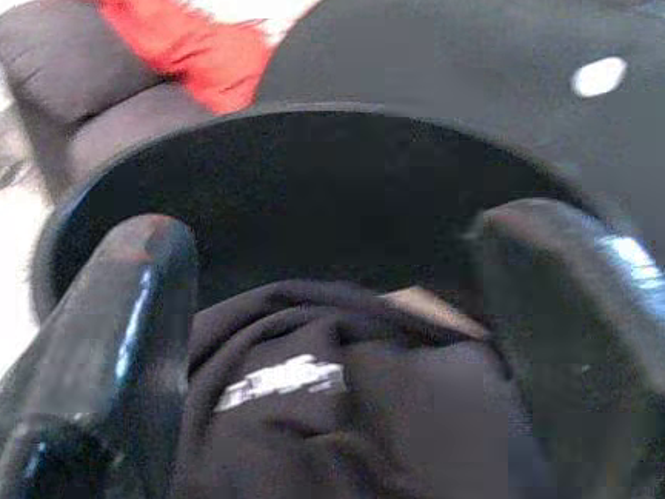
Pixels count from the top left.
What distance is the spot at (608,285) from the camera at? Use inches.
The spot at (608,285) appears at a camera distance of 2.8 inches.

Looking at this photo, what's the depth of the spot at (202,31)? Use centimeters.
The z-distance from the camera to the spot at (202,31) is 104.9 centimeters.

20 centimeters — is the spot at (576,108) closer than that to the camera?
nope

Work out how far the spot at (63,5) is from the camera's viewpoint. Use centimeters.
Relative to the camera, the spot at (63,5) sits at a depth of 108.2 centimeters.

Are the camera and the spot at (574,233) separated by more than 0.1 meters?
nope

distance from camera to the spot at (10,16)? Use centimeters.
The range from the camera to the spot at (10,16) is 108.0 centimeters.

